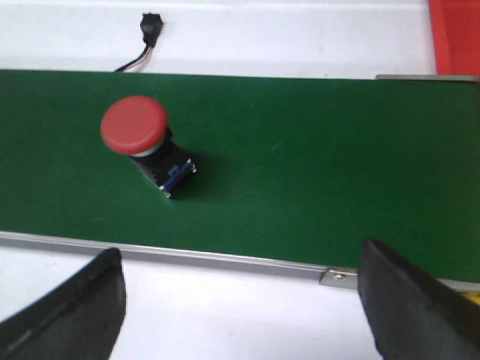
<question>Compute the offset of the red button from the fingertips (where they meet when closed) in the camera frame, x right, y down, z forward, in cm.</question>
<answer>[-5.9, -5.8, 8.2]</answer>
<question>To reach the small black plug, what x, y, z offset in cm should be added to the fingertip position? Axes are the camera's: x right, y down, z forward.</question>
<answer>[-9.9, -19.8, 30.3]</answer>
